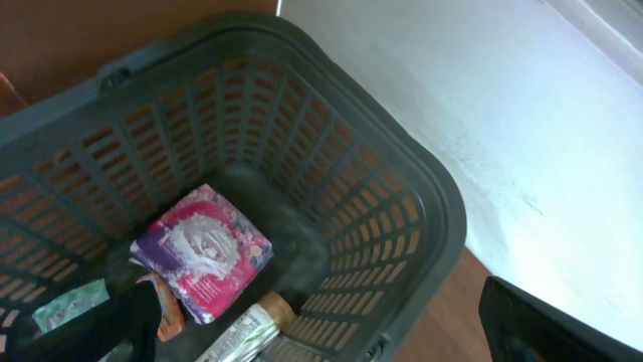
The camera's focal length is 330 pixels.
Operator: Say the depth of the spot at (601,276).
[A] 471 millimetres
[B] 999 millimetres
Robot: [A]
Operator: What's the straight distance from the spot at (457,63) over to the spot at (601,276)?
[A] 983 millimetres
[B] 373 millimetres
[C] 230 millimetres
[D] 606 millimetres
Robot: [B]
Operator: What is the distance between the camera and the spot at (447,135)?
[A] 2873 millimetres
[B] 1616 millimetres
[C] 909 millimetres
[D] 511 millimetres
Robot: [D]
